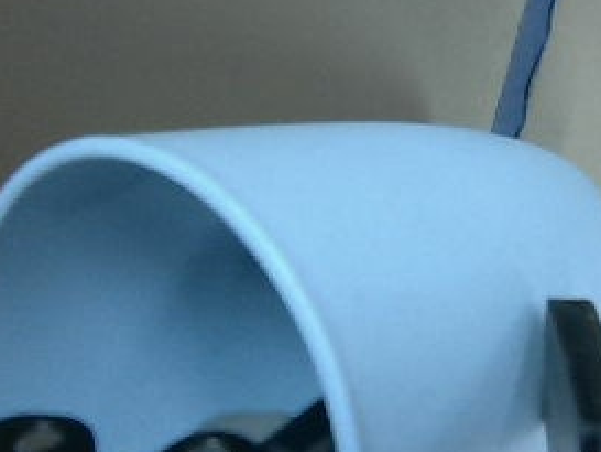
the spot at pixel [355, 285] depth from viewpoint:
12.7cm
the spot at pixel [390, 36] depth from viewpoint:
21.0cm
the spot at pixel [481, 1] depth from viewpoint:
21.7cm
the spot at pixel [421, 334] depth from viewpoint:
13.2cm
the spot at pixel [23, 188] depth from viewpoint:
15.9cm
